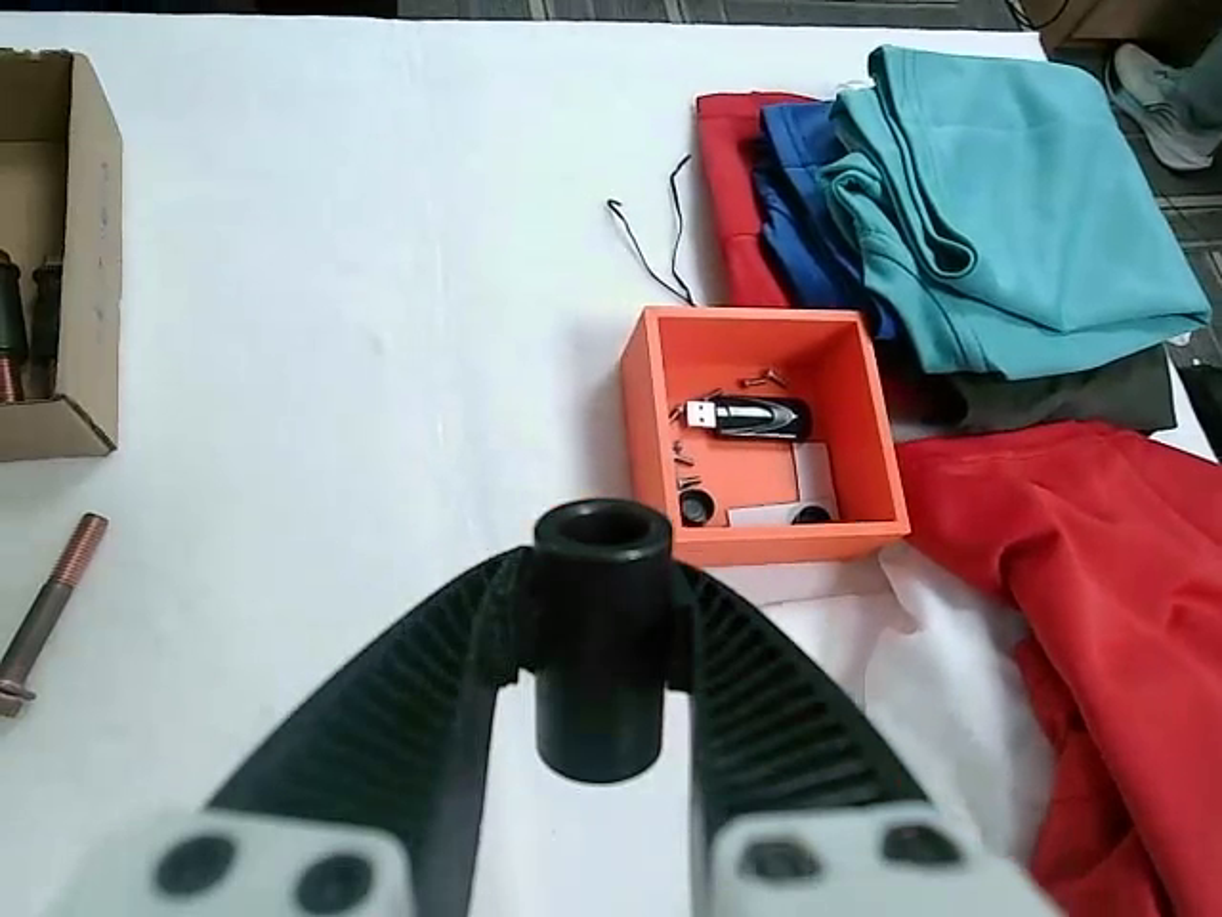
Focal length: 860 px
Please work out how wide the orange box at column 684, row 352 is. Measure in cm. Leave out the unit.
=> 10.8
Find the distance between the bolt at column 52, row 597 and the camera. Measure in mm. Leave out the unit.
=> 310
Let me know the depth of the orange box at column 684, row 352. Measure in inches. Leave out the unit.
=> 15.1
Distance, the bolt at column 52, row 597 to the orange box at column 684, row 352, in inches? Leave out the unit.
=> 10.3
